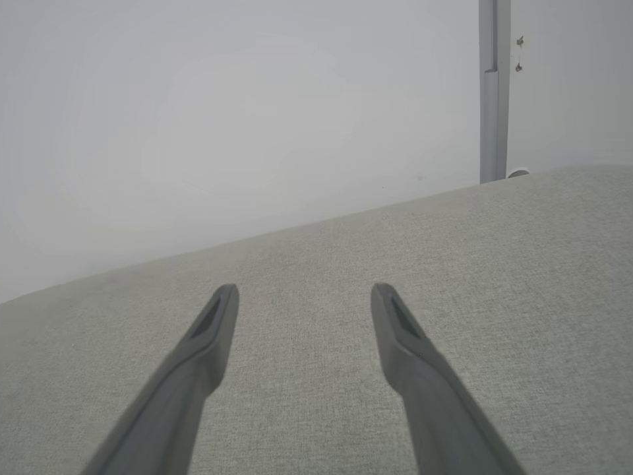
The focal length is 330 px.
How far does the camera sit from the spot at (555, 54)?
Answer: ~540mm
Which is closer: the spot at (355, 347), the spot at (48, 216)?
Answer: the spot at (355, 347)
Report the depth value at the spot at (352, 284).
Answer: ~308mm
